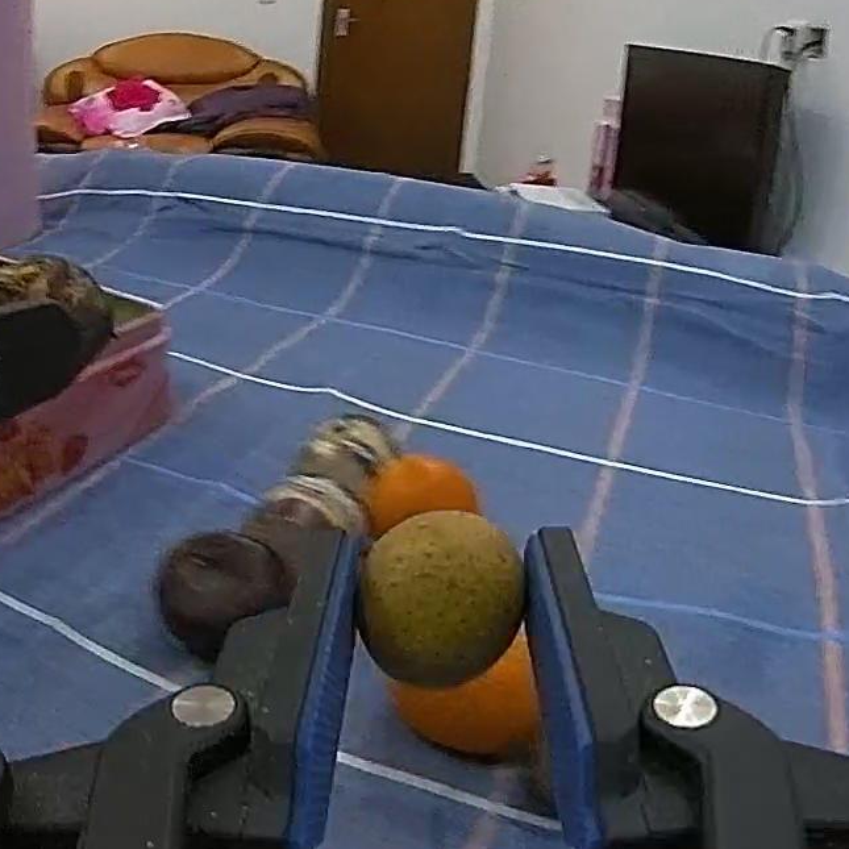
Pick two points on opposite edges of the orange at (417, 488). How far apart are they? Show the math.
Real span ≈ 3.4 cm
Edge pixels: (364, 500), (469, 478)
Span in the image = √((469 − 364)² + (500 − 478)²) = 107 px
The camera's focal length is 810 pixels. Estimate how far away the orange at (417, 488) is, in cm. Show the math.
Distance = focal length × real span / span in the image = 810 × 3.4 / 107 = 25.7 cm
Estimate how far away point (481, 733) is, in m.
0.176
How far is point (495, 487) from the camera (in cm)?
31.2
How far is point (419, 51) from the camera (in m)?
4.381
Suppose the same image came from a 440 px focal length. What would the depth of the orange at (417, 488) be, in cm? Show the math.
Distance = focal length × real span / span in the image = 440 × 3.4 / 107 = 14.0 cm
